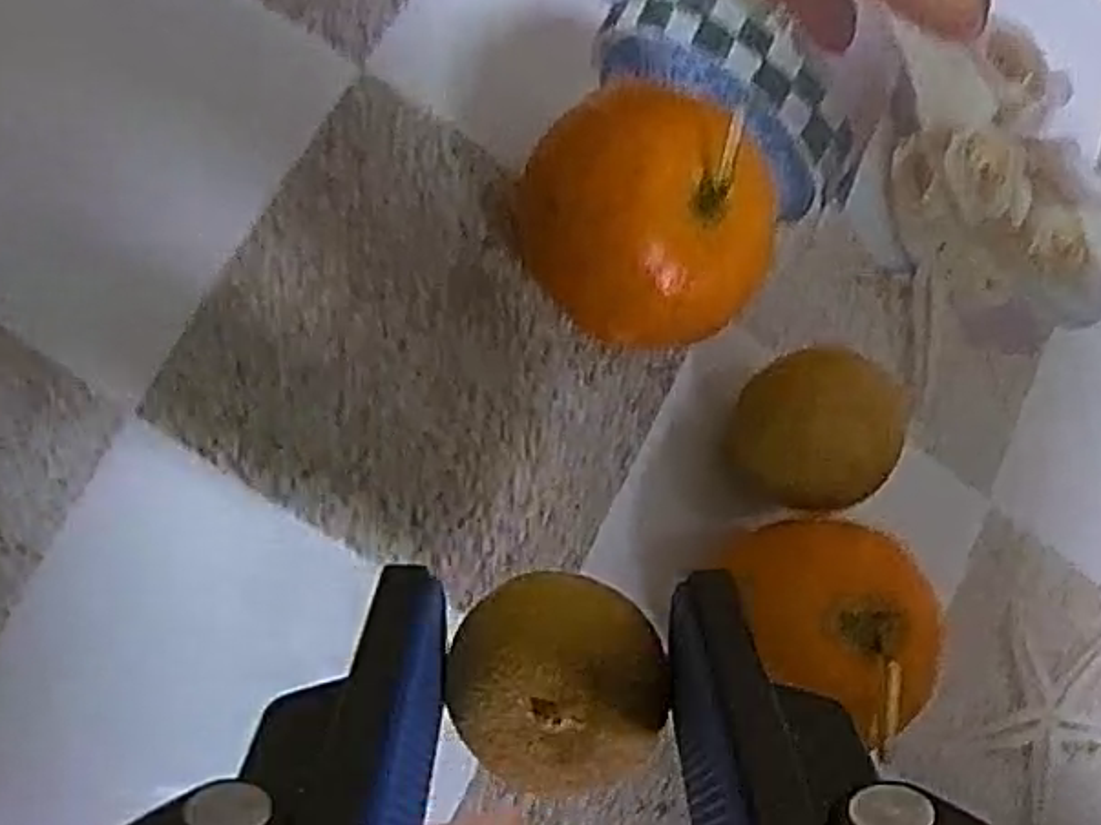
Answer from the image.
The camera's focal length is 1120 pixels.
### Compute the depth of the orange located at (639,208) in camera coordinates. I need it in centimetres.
14.5cm

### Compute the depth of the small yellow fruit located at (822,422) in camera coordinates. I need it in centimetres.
15.9cm

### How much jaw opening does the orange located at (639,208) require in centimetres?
3.6cm

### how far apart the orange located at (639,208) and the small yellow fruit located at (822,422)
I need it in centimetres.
4.3cm

